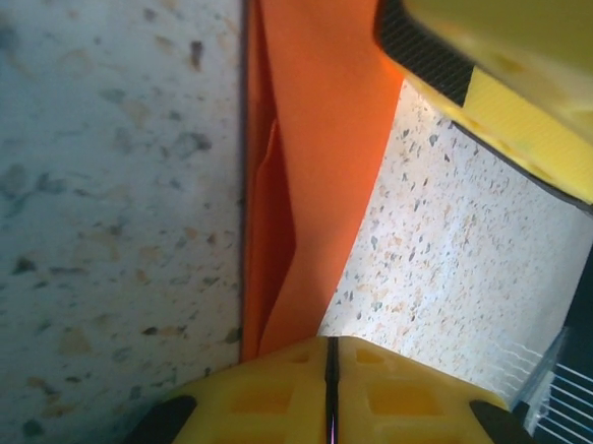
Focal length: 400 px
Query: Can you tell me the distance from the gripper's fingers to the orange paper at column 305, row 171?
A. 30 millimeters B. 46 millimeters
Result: B
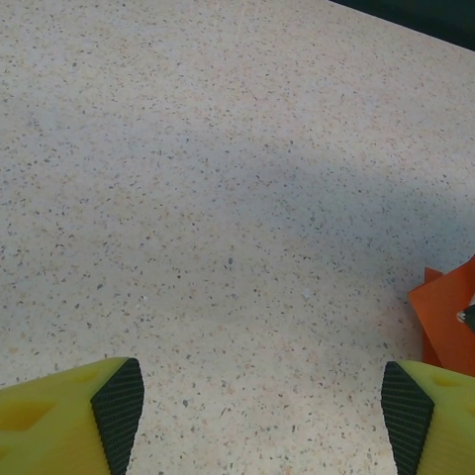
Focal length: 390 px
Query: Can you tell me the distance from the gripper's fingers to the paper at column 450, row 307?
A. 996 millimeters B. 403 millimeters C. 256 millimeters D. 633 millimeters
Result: C
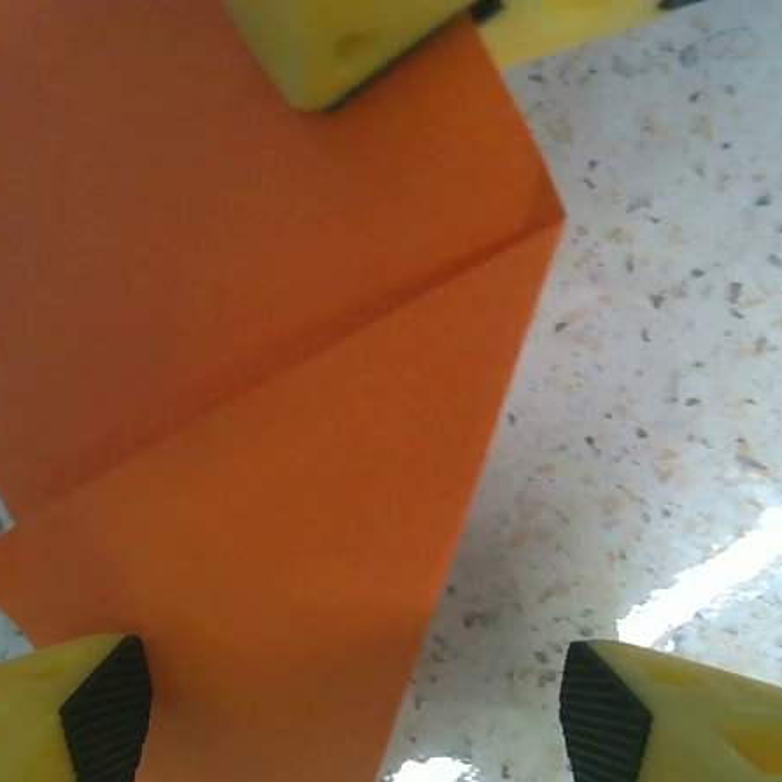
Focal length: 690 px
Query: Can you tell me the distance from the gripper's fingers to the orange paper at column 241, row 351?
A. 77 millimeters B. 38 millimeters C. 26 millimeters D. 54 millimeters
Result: D
